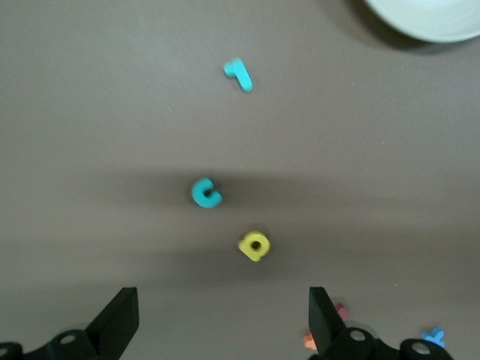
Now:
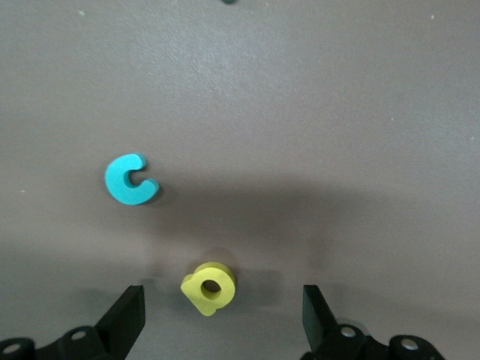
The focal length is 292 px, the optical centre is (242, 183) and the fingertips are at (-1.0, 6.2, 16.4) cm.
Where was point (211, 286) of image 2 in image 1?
[256, 244]
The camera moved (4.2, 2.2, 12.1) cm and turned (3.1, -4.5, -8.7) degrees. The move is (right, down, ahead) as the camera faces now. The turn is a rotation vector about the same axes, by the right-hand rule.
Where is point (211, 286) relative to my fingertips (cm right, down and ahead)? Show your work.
Same point in image 1: (256, 244)
Lens distortion: small
With the camera's turn undone = (256, 244) rotated by (-3.1, 4.5, 8.7) degrees = (269, 264)
Disparity in x = 269 - 211 = 58 px
Pixels from centre = 269 - 242 = 27 px
Depth = (focal length × move right - pixels from centre × move ahead) / disparity = (292 × 4.2 - 27 × 12.1) / 58 = (1226.4 - 326.7) / 58 = 899.7 / 58 = 15.5 cm
Right of the camera = (x - centre x) × depth / focal length = (211 - 242) × 15.5 / 292 = -1.6 cm
Down from the camera = (y - centre y) × depth / focal length = (286 - 183) × 15.5 / 292 = 5.5 cm
Offset = (right, down, depth) - fingertips = (-1.6, 5.5, 15.5) - (-1.0, 6.2, 16.4) = (-0.6, -0.7, -0.9) cm
Between the fingers? yes
